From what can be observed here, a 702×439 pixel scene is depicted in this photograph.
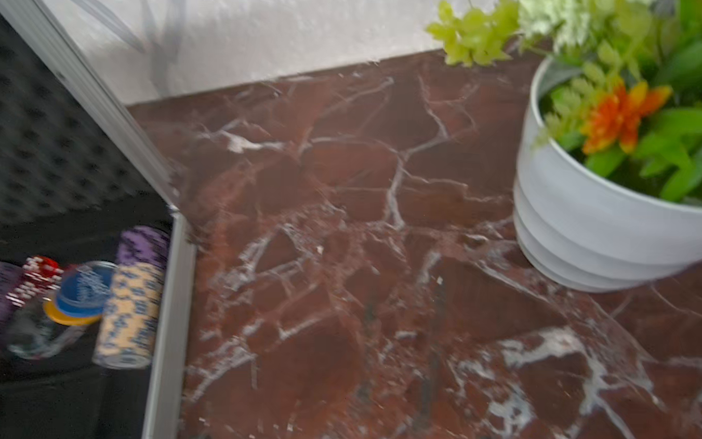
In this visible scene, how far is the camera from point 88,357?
264 mm

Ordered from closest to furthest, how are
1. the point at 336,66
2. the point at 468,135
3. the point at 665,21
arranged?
the point at 665,21
the point at 468,135
the point at 336,66

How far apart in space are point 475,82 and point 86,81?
35.0cm

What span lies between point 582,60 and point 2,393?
450 mm

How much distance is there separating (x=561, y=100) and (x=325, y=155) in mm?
222

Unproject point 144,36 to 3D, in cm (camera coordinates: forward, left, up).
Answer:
(43.9, 25.6, 20.9)

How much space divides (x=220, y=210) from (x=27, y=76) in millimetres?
164

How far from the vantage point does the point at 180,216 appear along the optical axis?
0.990 feet

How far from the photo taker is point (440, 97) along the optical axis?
1.278ft

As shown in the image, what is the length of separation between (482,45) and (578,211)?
0.126 meters

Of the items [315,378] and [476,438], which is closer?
[476,438]

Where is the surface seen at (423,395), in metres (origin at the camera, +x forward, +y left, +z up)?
(0.232, -0.049, -0.112)

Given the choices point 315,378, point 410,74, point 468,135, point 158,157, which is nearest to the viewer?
point 315,378

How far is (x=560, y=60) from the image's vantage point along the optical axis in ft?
0.665

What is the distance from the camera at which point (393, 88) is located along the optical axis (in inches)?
16.04

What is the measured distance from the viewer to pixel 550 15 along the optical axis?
198 mm

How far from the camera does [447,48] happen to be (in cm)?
28.0

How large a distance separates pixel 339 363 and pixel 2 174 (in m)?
0.299

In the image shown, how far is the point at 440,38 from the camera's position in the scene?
10.90 inches

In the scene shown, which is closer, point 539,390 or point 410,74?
point 539,390

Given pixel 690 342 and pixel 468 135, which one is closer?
pixel 690 342

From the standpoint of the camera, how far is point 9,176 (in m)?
0.271

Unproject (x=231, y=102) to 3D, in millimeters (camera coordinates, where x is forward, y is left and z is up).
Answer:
(436, 148, 132)
